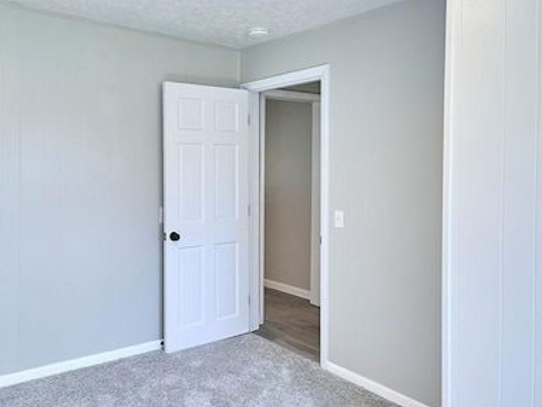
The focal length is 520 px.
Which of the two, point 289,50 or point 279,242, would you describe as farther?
point 279,242

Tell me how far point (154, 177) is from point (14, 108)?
1.14m

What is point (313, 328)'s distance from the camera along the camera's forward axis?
4.83 metres

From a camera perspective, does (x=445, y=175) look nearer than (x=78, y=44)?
Yes

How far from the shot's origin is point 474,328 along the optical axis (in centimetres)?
209

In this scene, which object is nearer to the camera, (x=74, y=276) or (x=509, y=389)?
(x=509, y=389)

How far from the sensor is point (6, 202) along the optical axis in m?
3.15

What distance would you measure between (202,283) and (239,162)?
41.3 inches

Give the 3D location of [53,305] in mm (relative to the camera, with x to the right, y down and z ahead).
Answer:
(-1487, 694, 3387)

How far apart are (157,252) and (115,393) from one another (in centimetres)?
119

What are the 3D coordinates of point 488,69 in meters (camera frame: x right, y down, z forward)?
(0.78, -0.48, 2.06)

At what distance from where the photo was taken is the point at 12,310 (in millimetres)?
3191

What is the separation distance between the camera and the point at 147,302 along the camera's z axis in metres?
3.93

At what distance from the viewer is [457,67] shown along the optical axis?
215cm

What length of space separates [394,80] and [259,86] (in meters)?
1.34

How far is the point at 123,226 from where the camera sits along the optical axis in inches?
149

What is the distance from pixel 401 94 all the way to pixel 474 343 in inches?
66.0

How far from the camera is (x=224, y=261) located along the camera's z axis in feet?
14.1

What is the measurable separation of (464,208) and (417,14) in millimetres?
1536

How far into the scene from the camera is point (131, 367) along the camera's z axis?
11.7 ft

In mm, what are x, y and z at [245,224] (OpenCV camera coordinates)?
(-226, 178, 4445)

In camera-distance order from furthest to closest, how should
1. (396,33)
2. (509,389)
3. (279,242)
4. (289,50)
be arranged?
(279,242) > (289,50) > (396,33) > (509,389)

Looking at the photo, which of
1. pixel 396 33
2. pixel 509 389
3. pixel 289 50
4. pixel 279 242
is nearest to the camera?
pixel 509 389
